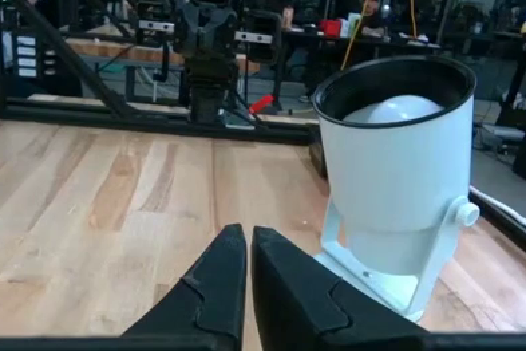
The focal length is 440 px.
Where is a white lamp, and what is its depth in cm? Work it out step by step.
Position in the image: (394, 105)
Opposite edges: (331, 189), (467, 187)
Size in pixels = sqrt((467 - 331)^2 + (189 - 187)^2) = 136 px
True size ≈ 9.5 cm
Depth = focal length * true size / size in pixels = 440 * 9.5 / 136 = 30.7 cm
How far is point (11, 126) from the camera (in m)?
0.711
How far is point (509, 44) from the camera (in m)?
3.465
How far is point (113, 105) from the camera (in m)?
0.761
